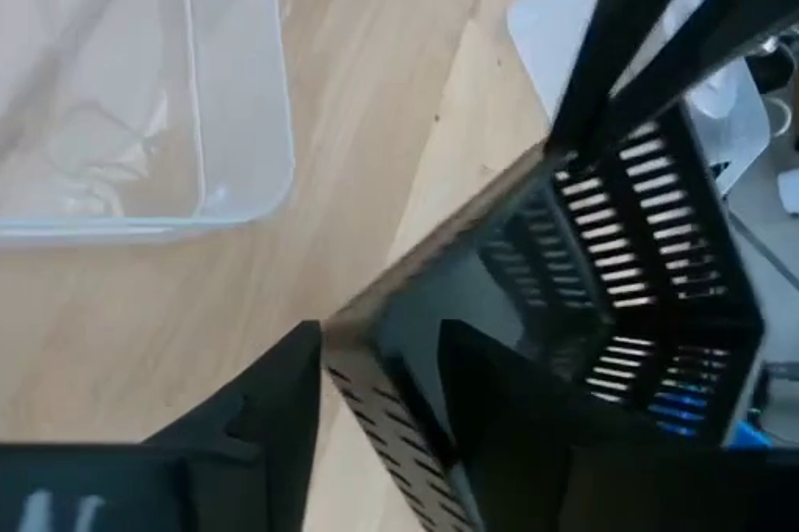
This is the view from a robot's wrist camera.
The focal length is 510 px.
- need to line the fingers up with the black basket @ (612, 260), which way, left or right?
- right
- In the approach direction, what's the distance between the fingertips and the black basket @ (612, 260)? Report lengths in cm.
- 10 centimeters
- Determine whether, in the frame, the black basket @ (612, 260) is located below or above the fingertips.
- above
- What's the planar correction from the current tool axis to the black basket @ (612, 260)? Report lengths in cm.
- right by 11 centimeters, down by 2 centimeters
